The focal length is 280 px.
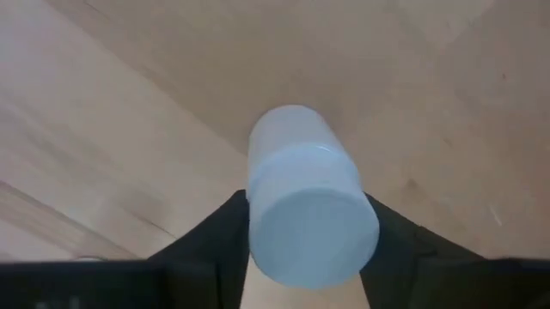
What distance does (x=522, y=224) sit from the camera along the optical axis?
161 mm

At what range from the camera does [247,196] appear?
0.091 m

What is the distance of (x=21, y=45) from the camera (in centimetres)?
11.8

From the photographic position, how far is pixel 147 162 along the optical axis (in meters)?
0.142

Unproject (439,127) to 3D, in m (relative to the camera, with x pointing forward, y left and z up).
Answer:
(0.136, -0.082, 0.013)

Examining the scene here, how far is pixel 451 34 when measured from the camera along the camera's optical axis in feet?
0.387

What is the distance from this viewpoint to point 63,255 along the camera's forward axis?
16.9cm

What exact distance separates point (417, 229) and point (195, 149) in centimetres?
10.4

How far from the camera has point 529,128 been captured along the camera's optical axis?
0.136 m

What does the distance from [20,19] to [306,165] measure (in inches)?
5.20

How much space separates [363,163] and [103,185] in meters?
0.137

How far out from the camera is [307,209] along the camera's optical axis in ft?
0.233

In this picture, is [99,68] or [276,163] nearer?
[276,163]

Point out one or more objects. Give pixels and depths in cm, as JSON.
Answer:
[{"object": "bottle", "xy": [305, 202], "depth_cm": 7.0}]

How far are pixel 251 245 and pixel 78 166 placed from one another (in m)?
0.118

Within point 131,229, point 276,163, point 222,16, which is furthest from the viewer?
point 131,229

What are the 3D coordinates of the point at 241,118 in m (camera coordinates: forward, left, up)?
(0.132, 0.015, 0.017)

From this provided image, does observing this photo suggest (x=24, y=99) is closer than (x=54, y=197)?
Yes
